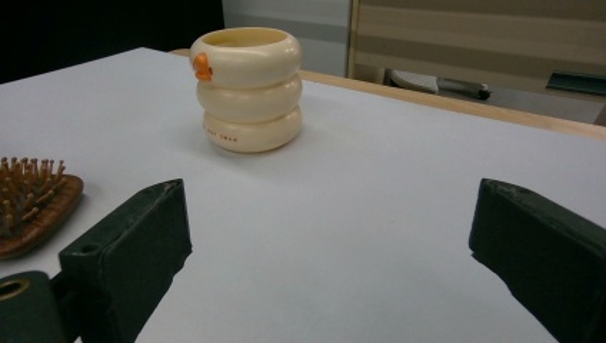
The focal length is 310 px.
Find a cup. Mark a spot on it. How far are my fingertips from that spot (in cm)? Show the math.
Where the fingertips would meet: at (326, 189), depth ~ 11.2 cm
Cup: at (247, 89), depth ~ 26.5 cm
Ahead = object depth - fingertip depth = 26.5 - 11.2 = 15.3 cm
Right of the fingertips ~ -5.5 cm
Down from the fingertips ~ -7.6 cm
Total distance = sqrt(ahead**2 + right**2 + down**2) = sqrt(15.3**2 + (-5.5)**2 + (-7.6)**2) = 17.9 cm
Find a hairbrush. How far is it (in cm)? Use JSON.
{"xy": [32, 205], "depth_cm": 21.4}
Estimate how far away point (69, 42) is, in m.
1.211
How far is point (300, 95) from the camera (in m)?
0.303
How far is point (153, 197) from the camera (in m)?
0.078
